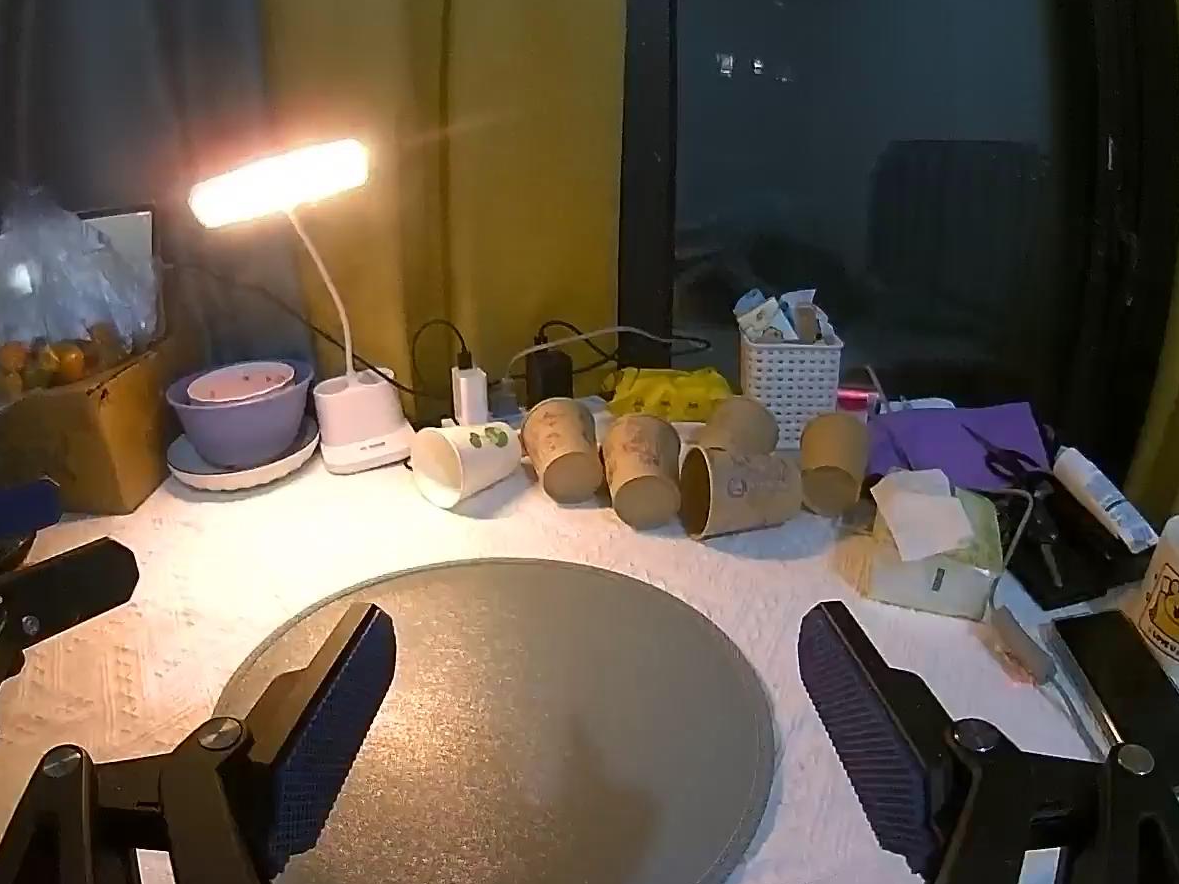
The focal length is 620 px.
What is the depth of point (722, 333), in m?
0.774
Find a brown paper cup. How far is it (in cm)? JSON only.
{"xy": [730, 492], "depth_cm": 44.3}
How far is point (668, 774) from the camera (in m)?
0.270
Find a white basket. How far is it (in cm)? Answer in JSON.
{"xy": [791, 379], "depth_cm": 59.1}
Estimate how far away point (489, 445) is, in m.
0.532
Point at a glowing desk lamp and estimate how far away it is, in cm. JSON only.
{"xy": [363, 424], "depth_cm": 59.8}
